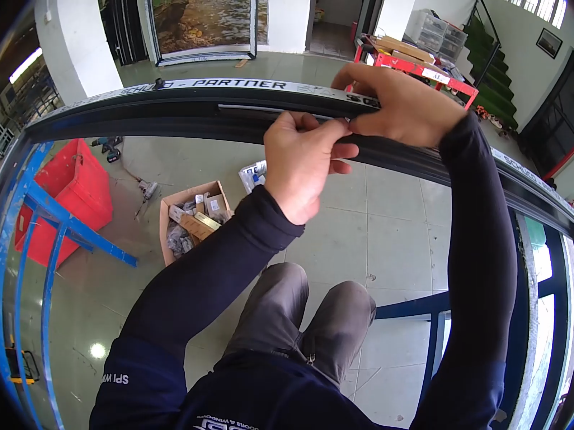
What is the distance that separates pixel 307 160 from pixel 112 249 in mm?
1005

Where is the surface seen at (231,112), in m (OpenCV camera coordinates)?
(-0.075, -0.135, 0.264)

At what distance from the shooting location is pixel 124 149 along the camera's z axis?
1329 millimetres

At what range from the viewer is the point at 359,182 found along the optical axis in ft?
4.063

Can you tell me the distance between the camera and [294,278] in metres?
0.678

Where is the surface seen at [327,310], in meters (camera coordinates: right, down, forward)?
(0.116, 0.281, 0.597)

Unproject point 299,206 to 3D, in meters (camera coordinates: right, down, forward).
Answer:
(0.011, -0.007, 0.196)

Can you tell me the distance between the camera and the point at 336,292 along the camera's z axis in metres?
0.641

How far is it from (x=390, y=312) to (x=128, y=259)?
1144 mm

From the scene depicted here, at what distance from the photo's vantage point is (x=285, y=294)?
2.038ft

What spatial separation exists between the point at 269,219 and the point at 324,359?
49.3cm

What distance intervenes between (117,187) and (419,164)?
5.275ft

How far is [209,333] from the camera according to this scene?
0.825 metres

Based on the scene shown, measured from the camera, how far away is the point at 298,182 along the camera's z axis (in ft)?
0.619

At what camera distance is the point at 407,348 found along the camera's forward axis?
2.553 ft

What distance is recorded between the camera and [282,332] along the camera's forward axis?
0.534 metres
